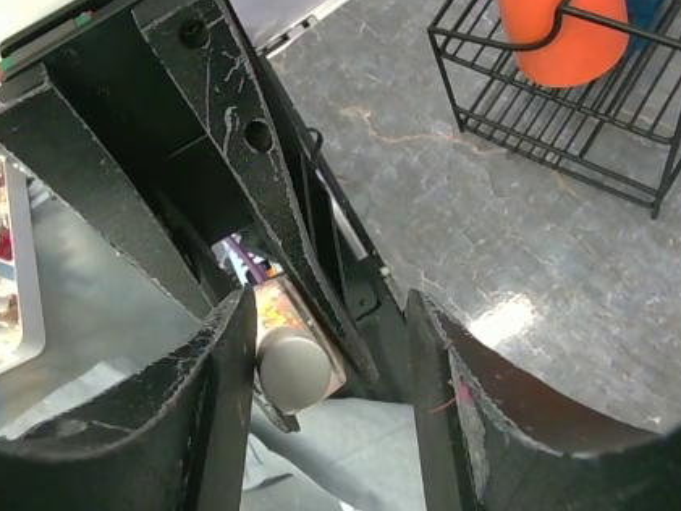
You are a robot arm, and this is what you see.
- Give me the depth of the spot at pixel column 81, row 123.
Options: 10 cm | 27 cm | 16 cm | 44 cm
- 16 cm
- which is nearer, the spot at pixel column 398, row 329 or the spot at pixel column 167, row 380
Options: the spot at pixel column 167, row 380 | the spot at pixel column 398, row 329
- the spot at pixel column 167, row 380
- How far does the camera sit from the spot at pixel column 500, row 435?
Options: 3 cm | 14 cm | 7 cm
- 7 cm
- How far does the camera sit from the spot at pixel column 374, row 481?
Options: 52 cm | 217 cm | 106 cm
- 52 cm
